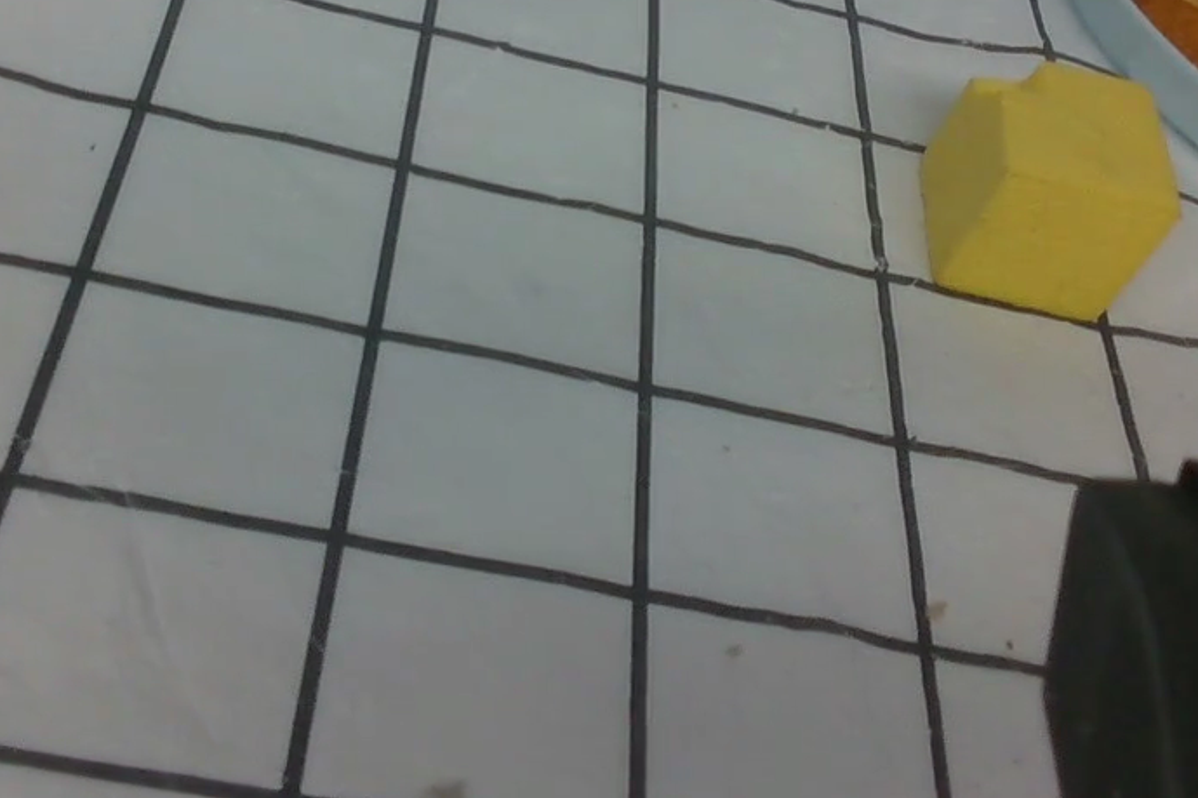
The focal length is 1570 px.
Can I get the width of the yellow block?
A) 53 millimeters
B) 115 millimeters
A

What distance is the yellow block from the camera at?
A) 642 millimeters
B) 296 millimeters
B

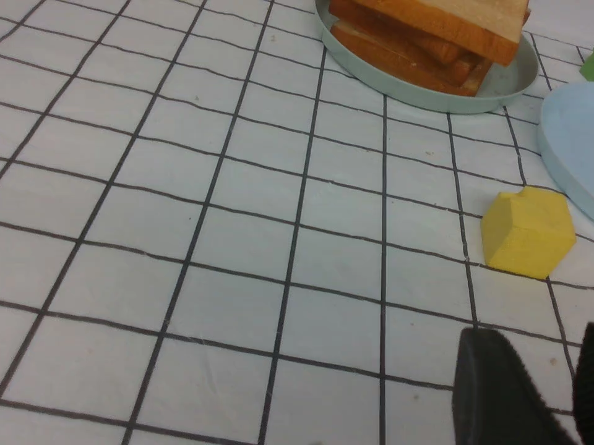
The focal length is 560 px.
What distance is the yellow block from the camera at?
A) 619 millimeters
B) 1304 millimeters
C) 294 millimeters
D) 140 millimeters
C

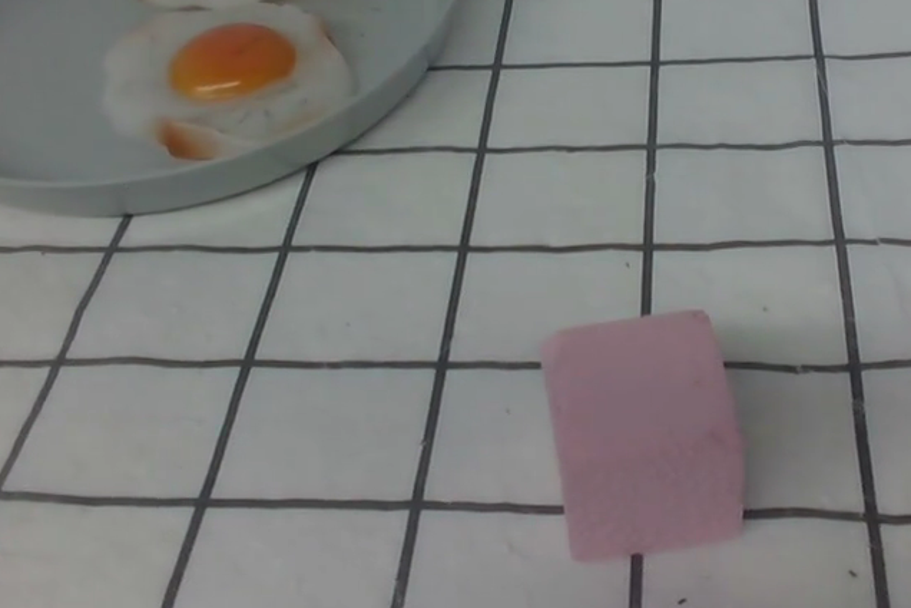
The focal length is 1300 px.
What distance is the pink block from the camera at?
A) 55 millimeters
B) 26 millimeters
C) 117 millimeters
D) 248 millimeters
D

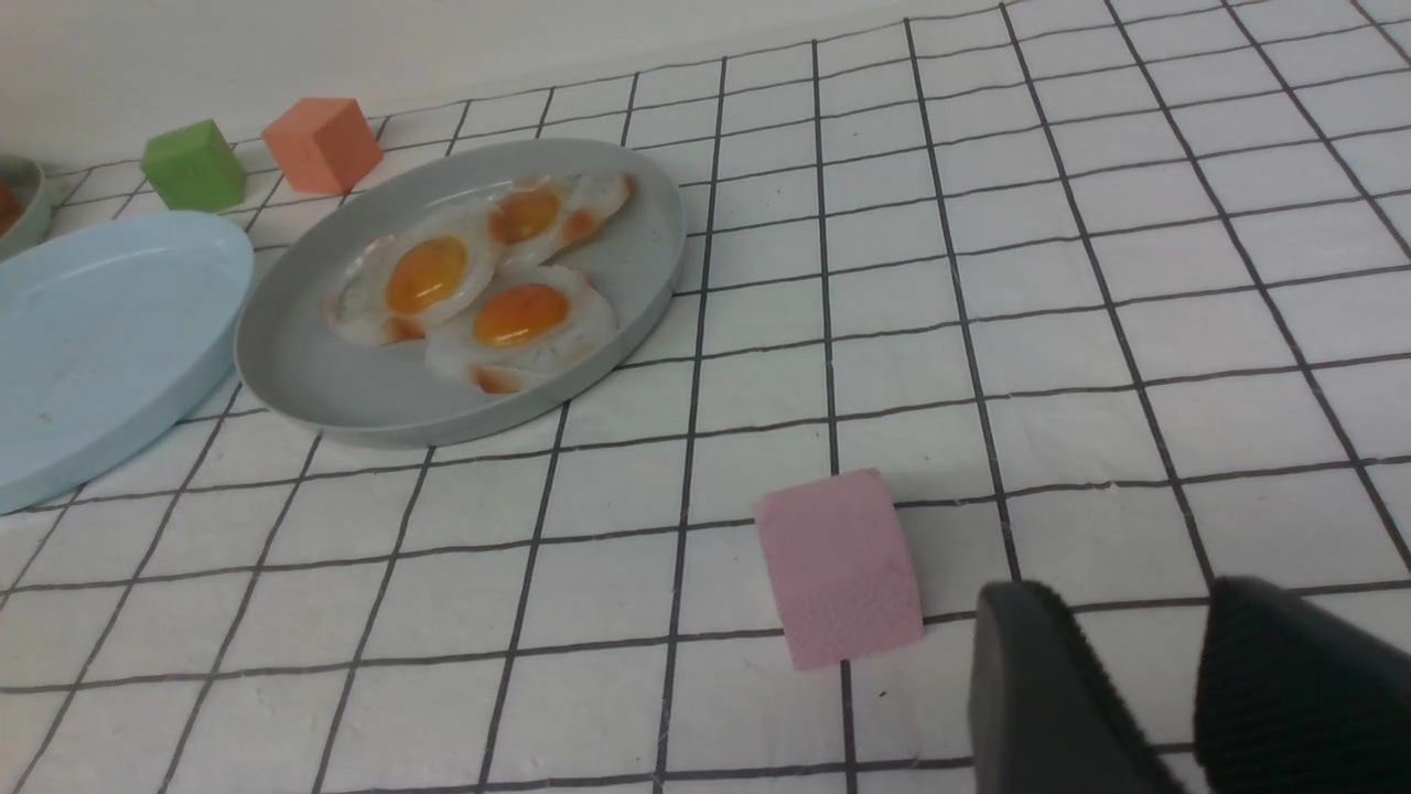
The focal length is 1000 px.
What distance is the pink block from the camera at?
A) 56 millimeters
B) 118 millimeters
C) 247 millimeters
C

